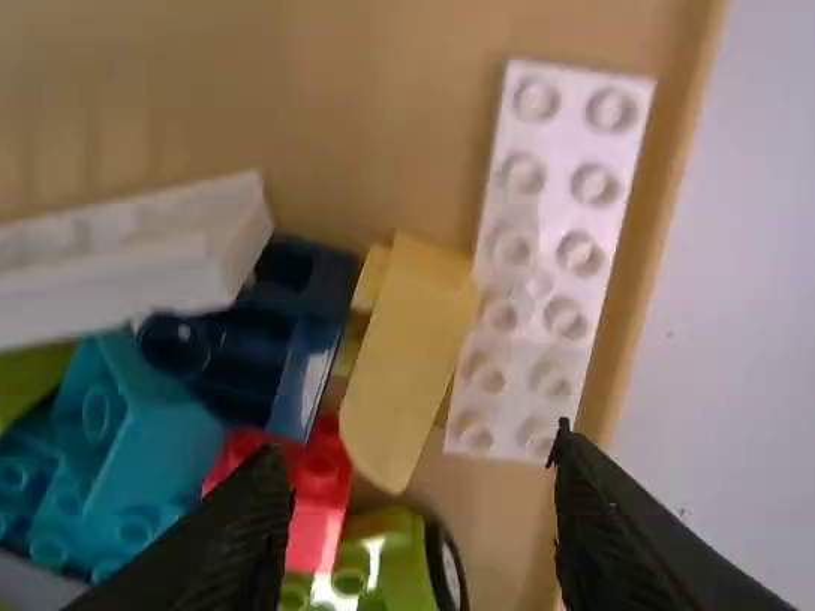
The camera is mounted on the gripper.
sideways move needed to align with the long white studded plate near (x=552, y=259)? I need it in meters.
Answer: 0.030 m to the right
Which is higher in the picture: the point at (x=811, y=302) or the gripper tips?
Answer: the point at (x=811, y=302)
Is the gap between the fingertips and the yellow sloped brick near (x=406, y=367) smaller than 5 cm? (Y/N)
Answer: Y
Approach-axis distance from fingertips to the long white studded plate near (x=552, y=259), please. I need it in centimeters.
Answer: about 5.2 cm
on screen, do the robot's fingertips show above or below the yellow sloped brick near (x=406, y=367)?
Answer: below
